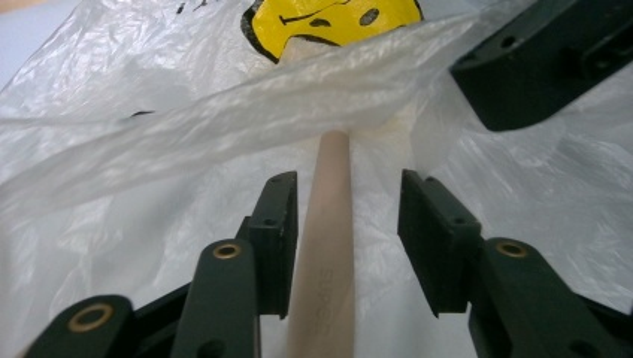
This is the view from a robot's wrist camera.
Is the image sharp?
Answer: It is a little soft and grainy, but the main shapes are clear.
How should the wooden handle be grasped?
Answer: Close the jaws on its two long sides, taking care not to pinch the loose plastic.
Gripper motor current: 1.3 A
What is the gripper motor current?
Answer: 1.3 A
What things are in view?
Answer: Wooden handle, clear plastic sheeting, yellow smiley face, black gripper jaws
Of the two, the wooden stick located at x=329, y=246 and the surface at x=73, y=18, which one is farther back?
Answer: The surface at x=73, y=18.
